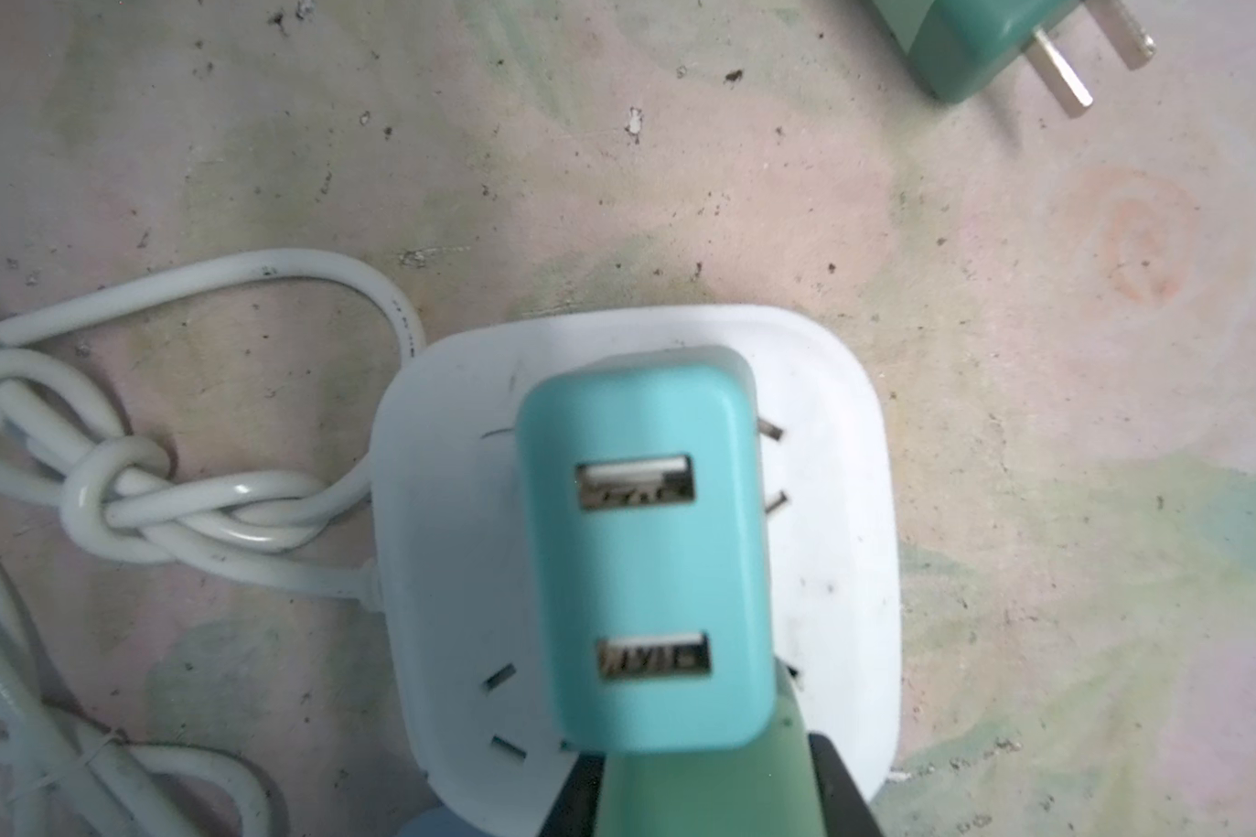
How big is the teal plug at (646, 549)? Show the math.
Real size: about 4.0 cm
Opposite edges: (630, 362), (664, 751)
Size in the image = sqrt((664 - 630)^2 + (751 - 362)^2) = 390 px
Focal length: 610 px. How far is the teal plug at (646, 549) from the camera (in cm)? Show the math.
Distance from the camera = focal length * real size / size in the image = 610 * 4.0 / 390 = 6.3 cm
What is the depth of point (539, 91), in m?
0.13
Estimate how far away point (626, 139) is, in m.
0.13
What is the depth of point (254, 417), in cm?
14.5
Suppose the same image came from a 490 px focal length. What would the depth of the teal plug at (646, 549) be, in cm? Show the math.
Distance from the camera = focal length * real size / size in the image = 490 * 4.0 / 390 = 5.0 cm
